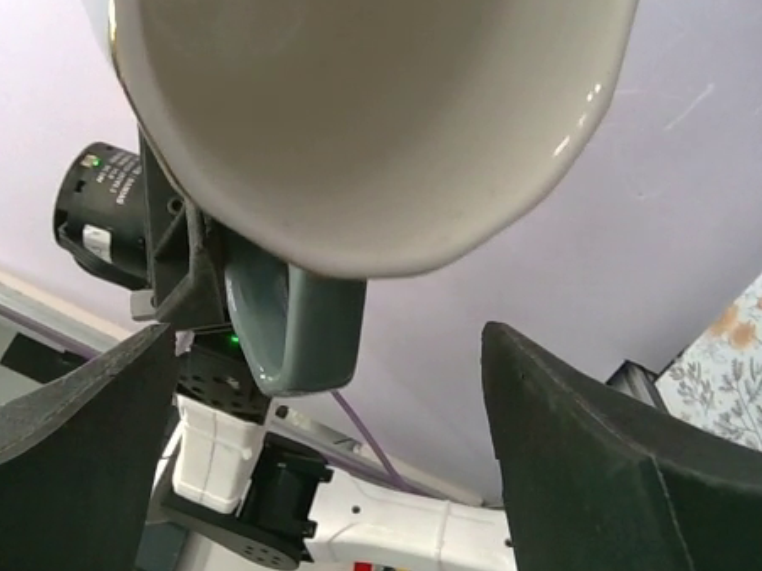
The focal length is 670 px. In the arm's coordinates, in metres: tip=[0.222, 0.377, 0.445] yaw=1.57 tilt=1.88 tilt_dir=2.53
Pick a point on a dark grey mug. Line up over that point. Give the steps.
Dark grey mug: at (296, 320)
Going straight down, the gripper lands at: (327, 336)
Error right in the picture ~ 0.008 m (measured parallel to the ground, though from here the point appears left of the landing spot)
Error up in the picture ~ -0.028 m (measured parallel to the ground, though from here the point appears above the landing spot)
Picture right, in the arm's axes = (cos(yaw), sin(yaw)) = (cos(1.57), sin(1.57)) = (0.001, 1.000)
Picture up, in the arm's axes = (-sin(yaw), cos(yaw)) = (-1.000, 0.001)
Move = error right * picture right + error up * picture up = 0.008 * (0.001, 1.000) + (-0.028) * (-1.000, 0.001) = (0.028, 0.008) m
Target = tip + move = (0.222, 0.377) + (0.028, 0.008) = (0.250, 0.385) m
Length of the move = sqrt(0.028**2 + 0.008**2) = 0.029 m
Lined up already (within 0.02 m)? 0.029 >= 0.02, so no
